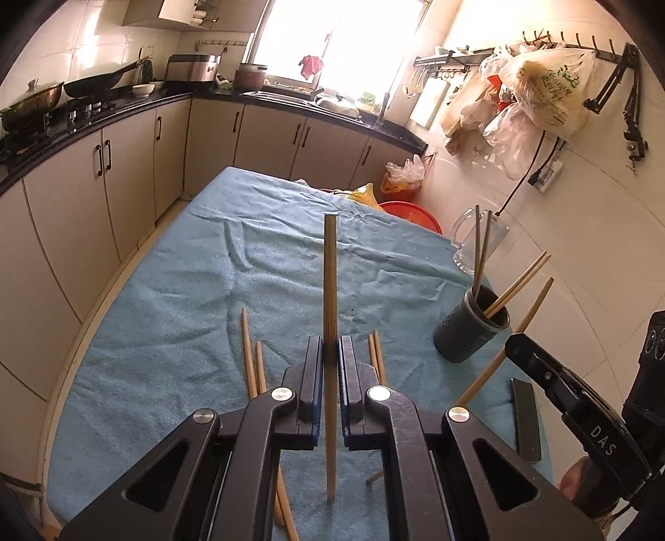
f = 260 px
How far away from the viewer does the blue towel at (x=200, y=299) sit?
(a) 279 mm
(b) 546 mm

a

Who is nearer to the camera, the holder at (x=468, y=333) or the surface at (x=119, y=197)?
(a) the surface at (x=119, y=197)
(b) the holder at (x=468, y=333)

b

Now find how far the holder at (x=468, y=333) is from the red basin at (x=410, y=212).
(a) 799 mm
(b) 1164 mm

a

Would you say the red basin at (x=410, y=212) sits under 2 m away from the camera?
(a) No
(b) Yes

b

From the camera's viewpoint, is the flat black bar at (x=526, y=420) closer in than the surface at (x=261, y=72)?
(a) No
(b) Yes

b

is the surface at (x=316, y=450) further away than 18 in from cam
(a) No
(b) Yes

a

